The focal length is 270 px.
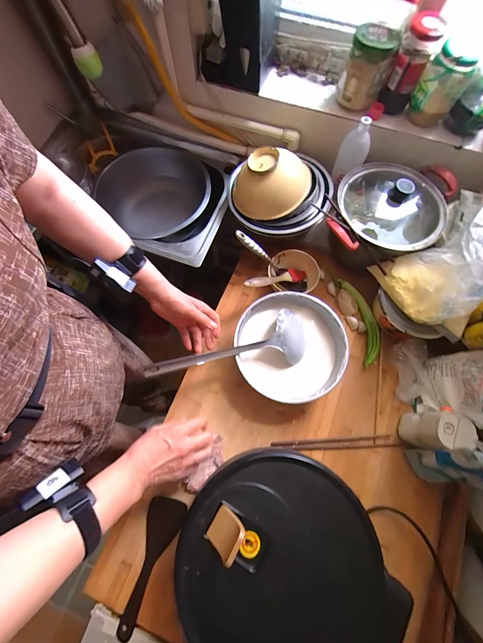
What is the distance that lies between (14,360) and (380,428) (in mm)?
613

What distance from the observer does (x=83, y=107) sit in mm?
708

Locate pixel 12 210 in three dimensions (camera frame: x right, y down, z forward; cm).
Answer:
(-20.1, -9.7, 23.6)

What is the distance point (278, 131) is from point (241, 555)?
0.852 metres

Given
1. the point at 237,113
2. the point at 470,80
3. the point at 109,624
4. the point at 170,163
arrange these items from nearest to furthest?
the point at 109,624 → the point at 470,80 → the point at 237,113 → the point at 170,163

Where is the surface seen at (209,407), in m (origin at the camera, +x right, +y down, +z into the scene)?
(-0.068, 0.184, 0.573)

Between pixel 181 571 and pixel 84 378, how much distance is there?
11.82 inches

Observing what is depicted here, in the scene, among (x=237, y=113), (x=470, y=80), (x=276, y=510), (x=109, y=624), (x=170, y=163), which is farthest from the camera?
(x=170, y=163)

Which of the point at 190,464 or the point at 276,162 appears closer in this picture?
the point at 190,464

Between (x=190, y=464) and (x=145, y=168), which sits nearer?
(x=190, y=464)

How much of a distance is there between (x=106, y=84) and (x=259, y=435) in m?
0.897

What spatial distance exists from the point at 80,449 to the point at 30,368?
178 mm

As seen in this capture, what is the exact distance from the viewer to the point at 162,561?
0.483 metres

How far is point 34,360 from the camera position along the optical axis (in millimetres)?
275

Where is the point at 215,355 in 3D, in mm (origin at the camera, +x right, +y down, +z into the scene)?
(-50, 66, 515)

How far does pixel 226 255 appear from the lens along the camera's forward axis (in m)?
1.156

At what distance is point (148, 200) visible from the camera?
2.820 feet

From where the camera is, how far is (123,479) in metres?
0.361

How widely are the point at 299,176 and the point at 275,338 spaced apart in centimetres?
35.8

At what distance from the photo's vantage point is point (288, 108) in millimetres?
626

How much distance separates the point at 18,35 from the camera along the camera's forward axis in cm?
56.5

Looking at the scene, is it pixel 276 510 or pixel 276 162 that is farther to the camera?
pixel 276 162

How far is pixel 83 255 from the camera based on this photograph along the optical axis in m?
0.425
